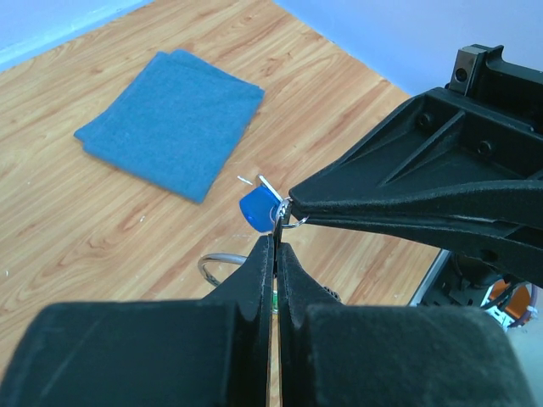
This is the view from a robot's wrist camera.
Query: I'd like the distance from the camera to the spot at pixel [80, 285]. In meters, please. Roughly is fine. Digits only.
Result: 0.40
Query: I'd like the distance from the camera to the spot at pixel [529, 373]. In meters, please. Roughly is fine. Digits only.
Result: 0.44
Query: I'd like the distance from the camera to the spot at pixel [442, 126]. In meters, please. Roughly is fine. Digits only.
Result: 0.14
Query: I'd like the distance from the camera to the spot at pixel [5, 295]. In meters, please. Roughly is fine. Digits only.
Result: 0.38
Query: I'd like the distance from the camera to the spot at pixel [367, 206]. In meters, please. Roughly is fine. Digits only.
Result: 0.13
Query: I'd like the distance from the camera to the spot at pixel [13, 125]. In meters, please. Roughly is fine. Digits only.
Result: 0.48
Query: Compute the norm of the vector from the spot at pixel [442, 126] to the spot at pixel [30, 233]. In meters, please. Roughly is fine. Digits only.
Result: 0.48
